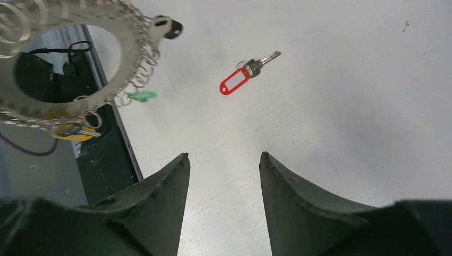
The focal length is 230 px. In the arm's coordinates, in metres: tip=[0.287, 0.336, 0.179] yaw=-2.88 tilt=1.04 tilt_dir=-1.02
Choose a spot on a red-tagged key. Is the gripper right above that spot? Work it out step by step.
Red-tagged key: pixel (239, 77)
Going straight down, the gripper lands at: (279, 154)
Offset right in the picture ≈ -0.052 m
Offset up in the picture ≈ 0.106 m
Picture right, in the arm's axes = (cos(yaw), sin(yaw)) = (cos(-2.88), sin(-2.88)) = (-0.966, -0.259)
Picture up, in the arm's axes = (-sin(yaw), cos(yaw)) = (0.259, -0.966)
Move = offset right × picture right + offset up × picture up = -0.052 × (-0.966, -0.259) + 0.106 × (0.259, -0.966) = (0.078, -0.089) m
New position = tip + move = (0.287, 0.336) + (0.078, -0.089) = (0.365, 0.247) m
Length of the move = √(0.078² + (-0.089)²) = 0.118 m
Lined up (within 0.02 m)? 0.118 ≥ 0.02, so no
